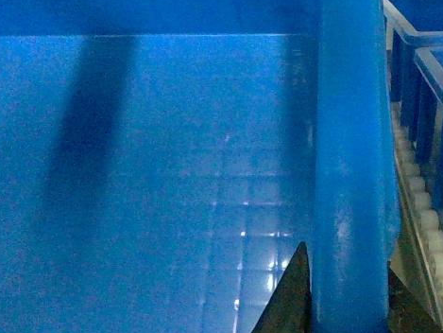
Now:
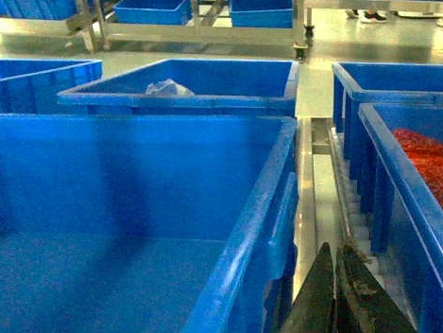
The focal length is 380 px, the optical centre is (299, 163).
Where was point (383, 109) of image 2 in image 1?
[442, 53]
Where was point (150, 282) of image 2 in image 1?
hidden
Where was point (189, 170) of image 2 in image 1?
hidden
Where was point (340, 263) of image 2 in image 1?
on the gripper
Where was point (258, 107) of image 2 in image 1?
hidden
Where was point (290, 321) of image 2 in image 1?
on the gripper
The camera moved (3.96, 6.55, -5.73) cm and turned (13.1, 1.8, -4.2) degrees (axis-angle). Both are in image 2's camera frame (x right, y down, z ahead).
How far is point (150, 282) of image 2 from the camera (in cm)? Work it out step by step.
In image 1: hidden, so can't triangulate
Depth by eye ~ 40.9 cm
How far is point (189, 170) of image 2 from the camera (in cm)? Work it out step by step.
In image 1: hidden, so can't triangulate
Depth by eye ~ 43.5 cm
